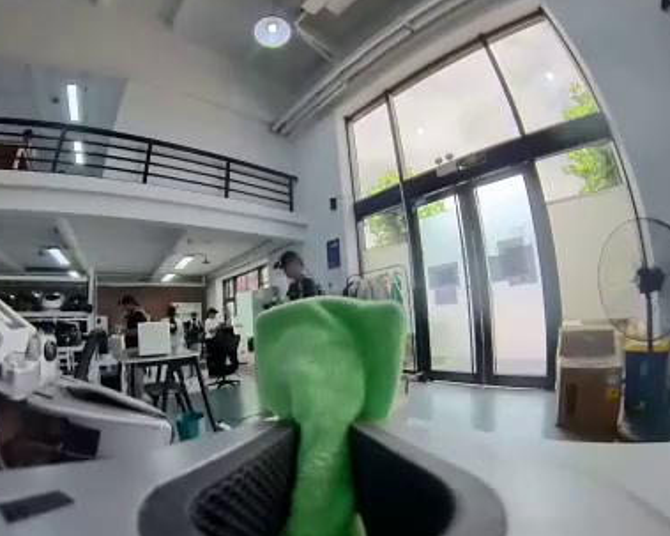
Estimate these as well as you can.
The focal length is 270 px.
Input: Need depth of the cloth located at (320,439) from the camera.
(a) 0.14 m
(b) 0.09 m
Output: b
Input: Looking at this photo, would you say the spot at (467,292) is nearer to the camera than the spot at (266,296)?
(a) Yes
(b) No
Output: a
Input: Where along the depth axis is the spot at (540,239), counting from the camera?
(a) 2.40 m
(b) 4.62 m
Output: a
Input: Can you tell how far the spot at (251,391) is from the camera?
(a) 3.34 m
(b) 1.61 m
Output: a
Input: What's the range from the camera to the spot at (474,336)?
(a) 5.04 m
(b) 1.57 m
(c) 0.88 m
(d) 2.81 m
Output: d
